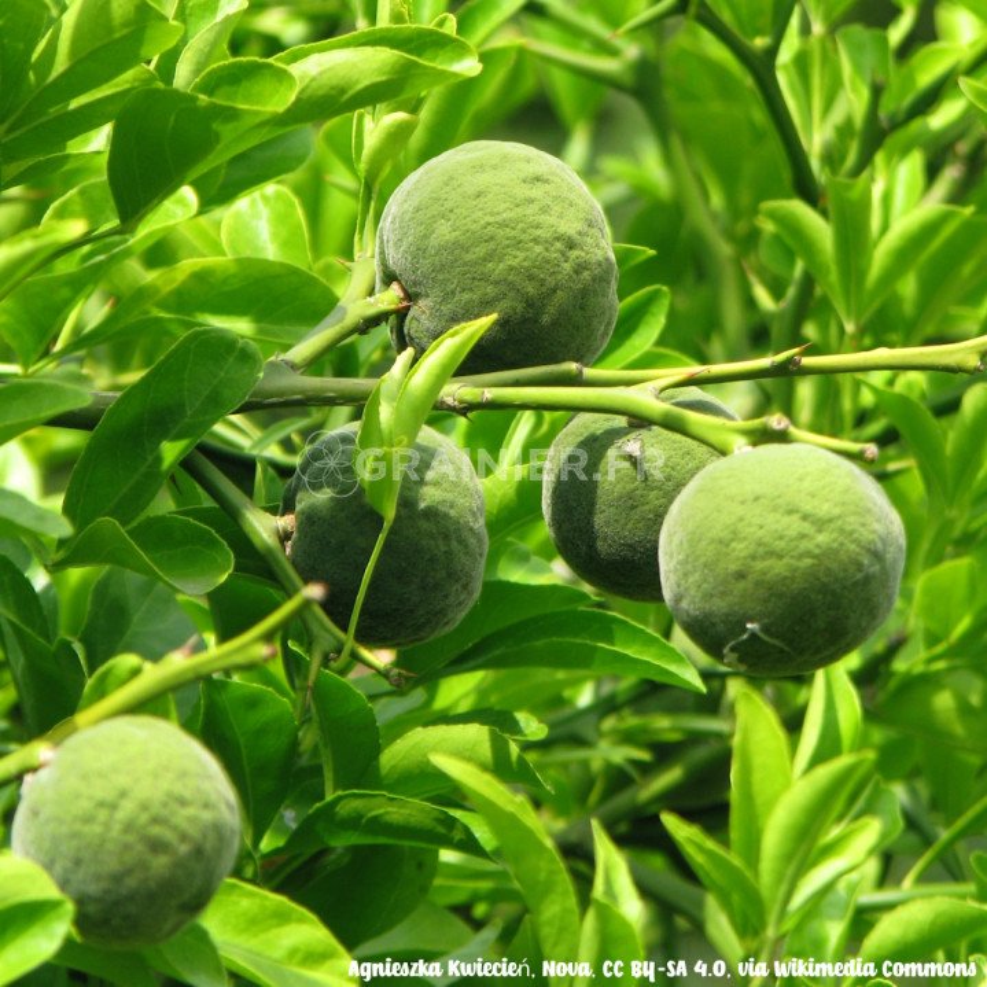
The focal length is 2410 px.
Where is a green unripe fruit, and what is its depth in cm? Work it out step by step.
Location: (780, 558)
Endpoints: (665, 582), (903, 536)
Size in pixels = √((903 − 665)² + (582 − 536)²) = 242 px
Actual size ≈ 3.7 cm
Depth = focal length × actual size / size in pixels = 2410 × 3.7 / 242 = 36.8 cm
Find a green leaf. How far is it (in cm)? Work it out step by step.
Location: (223, 301)
Endpoints: (63, 350), (330, 290)
Size in pixels = √((330 − 63)² + (350 − 290)²) = 274 px
Actual size ≈ 4.9 cm
Depth = focal length × actual size / size in pixels = 2410 × 4.9 / 274 = 43.1 cm
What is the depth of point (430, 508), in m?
0.386
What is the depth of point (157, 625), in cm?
45.4
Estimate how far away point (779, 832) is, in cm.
43.9
